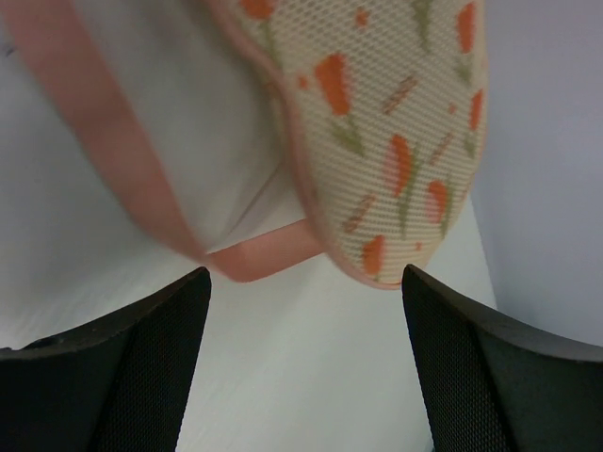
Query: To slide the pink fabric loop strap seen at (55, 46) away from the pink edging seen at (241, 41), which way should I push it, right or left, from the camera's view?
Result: Left.
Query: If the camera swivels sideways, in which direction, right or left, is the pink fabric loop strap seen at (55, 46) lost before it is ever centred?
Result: Right.
